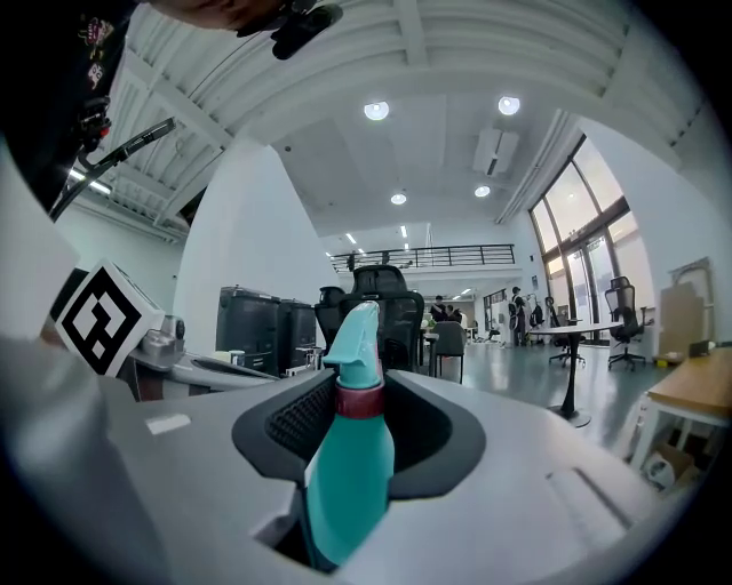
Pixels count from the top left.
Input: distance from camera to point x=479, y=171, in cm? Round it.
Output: 388 centimetres
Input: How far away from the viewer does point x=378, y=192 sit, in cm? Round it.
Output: 554 centimetres
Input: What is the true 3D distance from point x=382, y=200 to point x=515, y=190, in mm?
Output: 4416 millimetres
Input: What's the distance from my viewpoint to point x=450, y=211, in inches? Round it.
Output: 227 inches
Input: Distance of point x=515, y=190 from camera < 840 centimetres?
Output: yes
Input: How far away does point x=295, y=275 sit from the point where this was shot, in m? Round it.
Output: 2.67 metres
